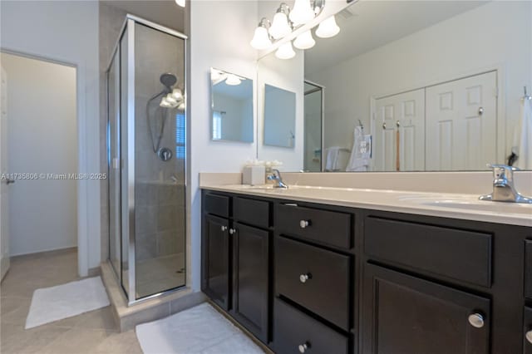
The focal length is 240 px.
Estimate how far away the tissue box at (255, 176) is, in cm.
187.9
